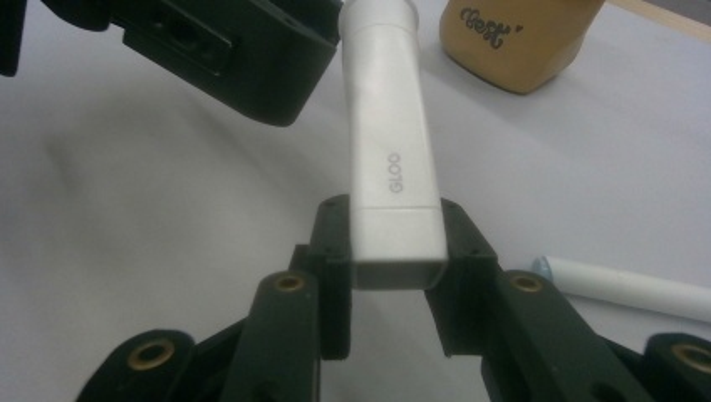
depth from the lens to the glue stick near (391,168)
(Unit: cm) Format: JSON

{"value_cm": 8}

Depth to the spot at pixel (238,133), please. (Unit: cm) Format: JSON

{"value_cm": 19}

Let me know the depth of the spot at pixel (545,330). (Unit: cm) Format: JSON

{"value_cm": 6}

